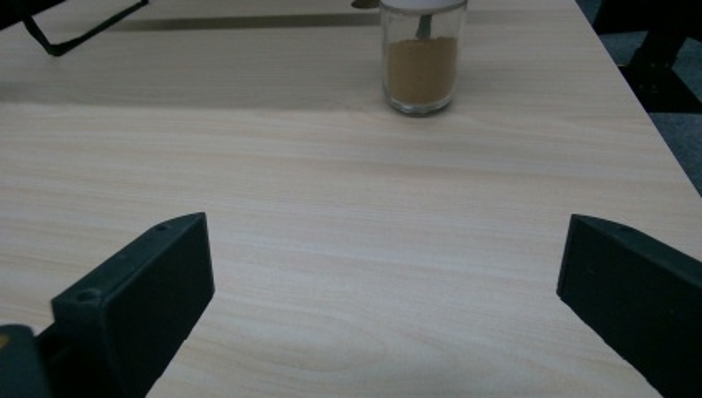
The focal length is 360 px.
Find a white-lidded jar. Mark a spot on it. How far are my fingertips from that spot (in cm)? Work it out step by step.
Where the fingertips would meet: pixel (378, 226), depth ≈ 11.2 cm
White-lidded jar: pixel (423, 22), depth ≈ 22.3 cm
Forward = object depth - fingertip depth = 22.3 - 11.2 = 11.1 cm
Right of the fingertips ≈ 3.7 cm
Down from the fingertips ≈ -11.9 cm
Distance = sqrt(forward^2 + right^2 + down^2) = sqrt(11.1^2 + 3.7^2 + (-11.9)^2) = 16.7 cm
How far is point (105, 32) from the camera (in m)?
0.468
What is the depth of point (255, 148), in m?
0.259
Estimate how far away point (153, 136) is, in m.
0.283
